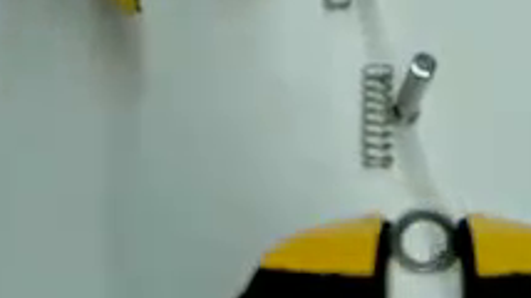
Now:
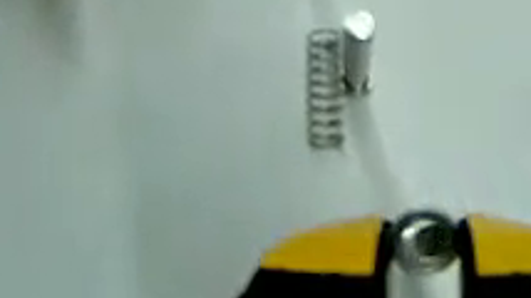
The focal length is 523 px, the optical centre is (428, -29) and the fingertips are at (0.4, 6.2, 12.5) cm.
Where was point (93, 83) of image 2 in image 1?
[153, 100]
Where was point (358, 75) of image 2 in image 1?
[410, 105]
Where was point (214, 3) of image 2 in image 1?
[275, 35]
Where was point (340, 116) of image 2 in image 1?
[391, 141]
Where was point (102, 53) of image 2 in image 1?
[164, 73]
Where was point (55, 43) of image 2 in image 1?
[117, 60]
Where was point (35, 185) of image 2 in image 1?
[91, 191]
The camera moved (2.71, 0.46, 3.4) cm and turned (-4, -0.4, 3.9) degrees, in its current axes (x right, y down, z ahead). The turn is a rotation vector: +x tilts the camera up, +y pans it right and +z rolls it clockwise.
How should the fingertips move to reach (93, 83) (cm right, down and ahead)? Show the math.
In image 1: (153, 100)
Lens distortion: too large to triangulate
Estimated depth ≈ 21.0 cm
Right of the camera ≈ -16.1 cm
Down from the camera ≈ 5.3 cm
Offset = (right, down, depth) - fingertips = (-16.1, 5.3, 21.0) - (0.4, 6.2, 12.5) = (-16.5, -0.9, 8.5) cm
Between the fingers? no
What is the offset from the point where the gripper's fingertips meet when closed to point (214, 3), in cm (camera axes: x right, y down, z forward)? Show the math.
In image 1: (275, 35)
Lens distortion: too large to triangulate
Estimated depth ≈ 24.3 cm
Right of the camera ≈ -10.5 cm
Down from the camera ≈ 1.6 cm
Offset = (right, down, depth) - fingertips = (-10.5, 1.6, 24.3) - (0.4, 6.2, 12.5) = (-10.9, -4.6, 11.8) cm
Between the fingers? no
